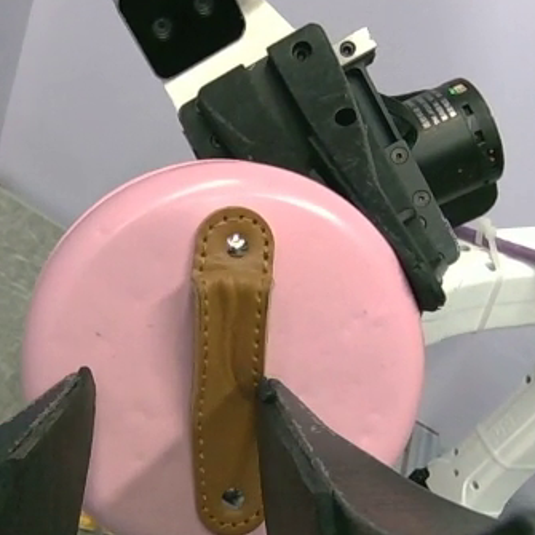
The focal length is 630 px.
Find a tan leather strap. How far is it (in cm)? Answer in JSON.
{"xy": [230, 275], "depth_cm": 14.0}
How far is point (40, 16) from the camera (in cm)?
85.7
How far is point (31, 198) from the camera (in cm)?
100.3
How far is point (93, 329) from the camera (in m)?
0.148
